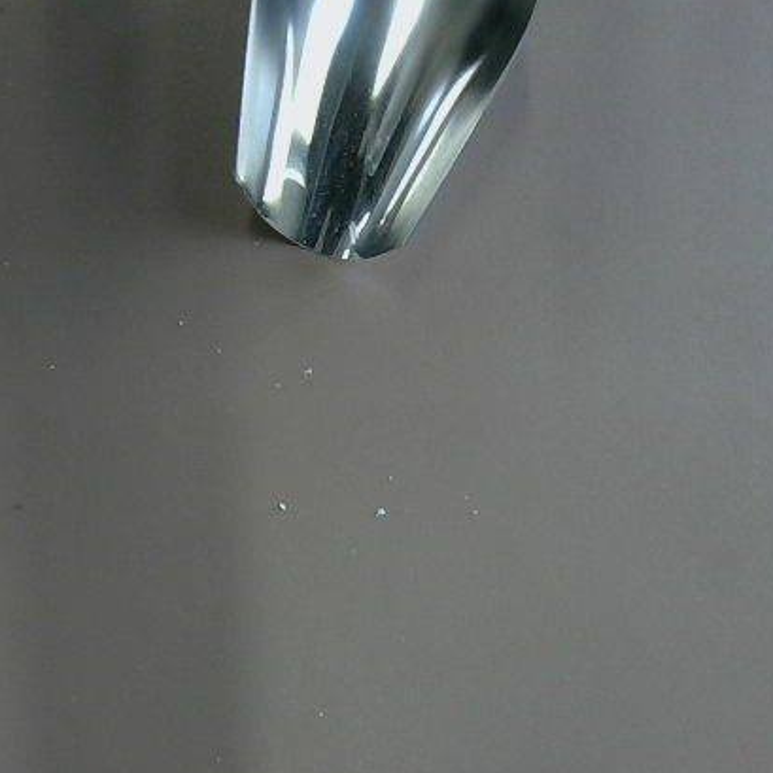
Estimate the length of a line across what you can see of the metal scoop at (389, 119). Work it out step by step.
Actual size ≈ 8.8 cm
Opposite edges: (239, 119), (480, 119)
Size in pixels = 480 − 239 = 241 px
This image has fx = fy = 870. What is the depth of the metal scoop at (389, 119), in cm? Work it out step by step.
Depth = focal length × actual size ÷ size in pixels = 870 × 8.8 ÷ 241 = 31.8 cm
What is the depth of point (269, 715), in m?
0.358
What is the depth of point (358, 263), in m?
0.344
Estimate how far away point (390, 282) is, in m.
0.345
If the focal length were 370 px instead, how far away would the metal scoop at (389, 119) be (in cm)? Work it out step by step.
Depth = focal length × actual size ÷ size in pixels = 370 × 8.8 ÷ 241 = 13.5 cm
